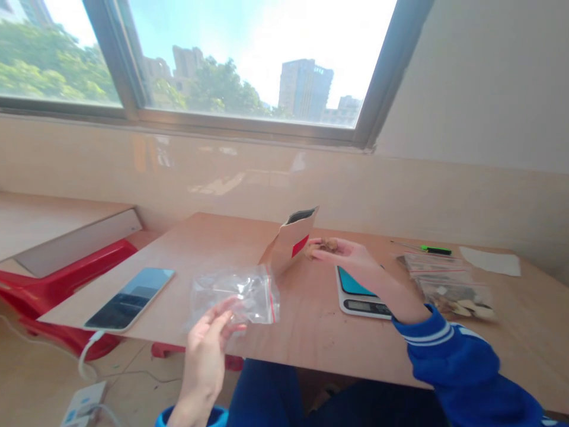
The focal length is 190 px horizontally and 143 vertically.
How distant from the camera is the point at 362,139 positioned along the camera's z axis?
543 millimetres

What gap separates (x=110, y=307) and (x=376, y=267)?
49.8 cm

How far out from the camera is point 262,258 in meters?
0.45

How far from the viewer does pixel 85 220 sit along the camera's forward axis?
27.92 inches

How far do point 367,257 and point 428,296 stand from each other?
0.29 m

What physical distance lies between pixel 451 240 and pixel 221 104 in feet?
13.06

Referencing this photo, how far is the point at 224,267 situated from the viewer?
491 mm

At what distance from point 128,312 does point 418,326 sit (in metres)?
0.48

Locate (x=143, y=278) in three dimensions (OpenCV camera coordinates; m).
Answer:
(-0.326, 0.200, 0.452)

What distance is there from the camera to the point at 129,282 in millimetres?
437

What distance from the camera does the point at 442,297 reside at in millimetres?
415

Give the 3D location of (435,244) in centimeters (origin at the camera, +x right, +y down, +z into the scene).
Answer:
(55.5, 15.0, 66.8)

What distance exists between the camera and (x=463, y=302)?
40.7 cm

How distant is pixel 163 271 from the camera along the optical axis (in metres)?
0.47

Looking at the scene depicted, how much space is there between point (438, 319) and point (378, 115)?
59.0cm

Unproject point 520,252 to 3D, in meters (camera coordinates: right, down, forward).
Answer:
(0.821, 0.180, 0.622)

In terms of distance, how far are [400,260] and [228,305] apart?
51.0 centimetres

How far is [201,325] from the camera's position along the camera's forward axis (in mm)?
272
